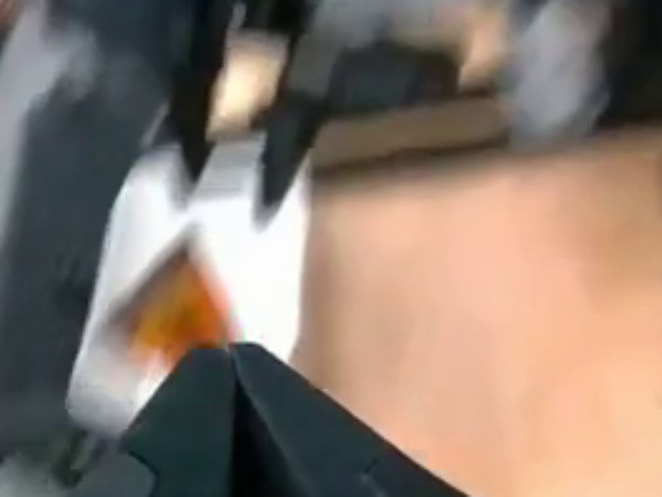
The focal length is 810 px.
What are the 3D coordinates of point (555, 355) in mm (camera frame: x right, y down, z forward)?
(132, 65, 537)

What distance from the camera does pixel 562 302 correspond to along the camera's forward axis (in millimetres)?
558

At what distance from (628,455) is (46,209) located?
861 mm

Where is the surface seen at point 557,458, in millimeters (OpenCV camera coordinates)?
(125, 120, 501)

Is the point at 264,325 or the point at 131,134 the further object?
the point at 131,134

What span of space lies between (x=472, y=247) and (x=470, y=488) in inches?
6.74

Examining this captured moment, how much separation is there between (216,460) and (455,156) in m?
0.586

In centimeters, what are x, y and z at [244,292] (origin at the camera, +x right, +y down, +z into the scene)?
(-6.3, 3.1, 58.0)

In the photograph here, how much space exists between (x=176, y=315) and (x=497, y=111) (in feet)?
0.946

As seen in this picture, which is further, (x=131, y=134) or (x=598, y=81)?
(x=131, y=134)

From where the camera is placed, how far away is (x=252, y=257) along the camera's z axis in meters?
0.590

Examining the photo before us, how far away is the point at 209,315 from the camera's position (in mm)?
543

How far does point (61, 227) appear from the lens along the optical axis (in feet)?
3.567

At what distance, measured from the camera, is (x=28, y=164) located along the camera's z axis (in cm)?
118.6

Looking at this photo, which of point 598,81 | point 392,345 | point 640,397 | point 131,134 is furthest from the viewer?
point 131,134

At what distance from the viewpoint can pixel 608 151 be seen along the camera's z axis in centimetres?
61.9

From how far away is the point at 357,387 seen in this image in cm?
55.1

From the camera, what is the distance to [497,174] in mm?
628

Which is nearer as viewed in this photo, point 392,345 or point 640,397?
point 640,397

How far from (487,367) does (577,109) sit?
0.666ft

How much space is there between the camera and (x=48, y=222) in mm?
1102

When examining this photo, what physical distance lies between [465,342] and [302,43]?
0.917 feet

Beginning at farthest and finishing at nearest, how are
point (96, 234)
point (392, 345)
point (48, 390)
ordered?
point (96, 234)
point (48, 390)
point (392, 345)
